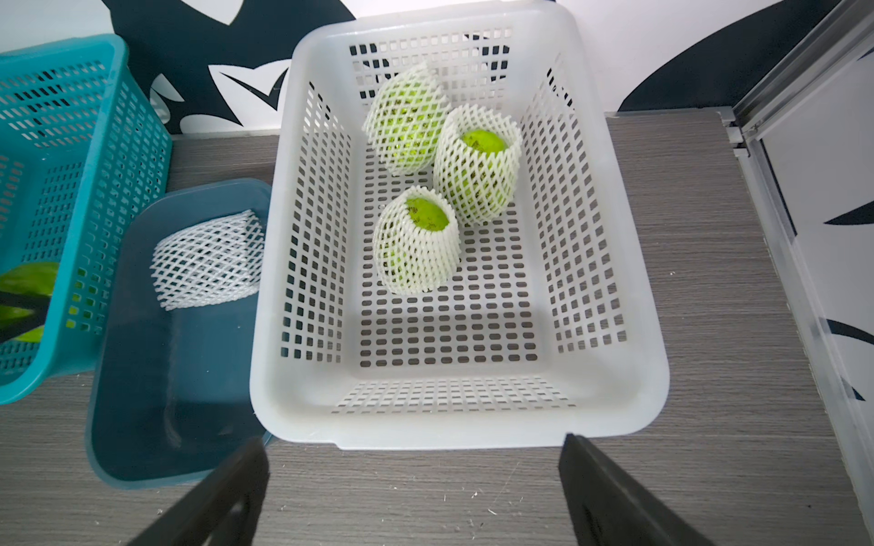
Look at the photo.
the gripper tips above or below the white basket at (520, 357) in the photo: Below.
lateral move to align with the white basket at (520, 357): 91 mm to the right.
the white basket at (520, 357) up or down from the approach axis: Down.
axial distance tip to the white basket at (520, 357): 162 mm.
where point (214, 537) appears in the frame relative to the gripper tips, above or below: Below.
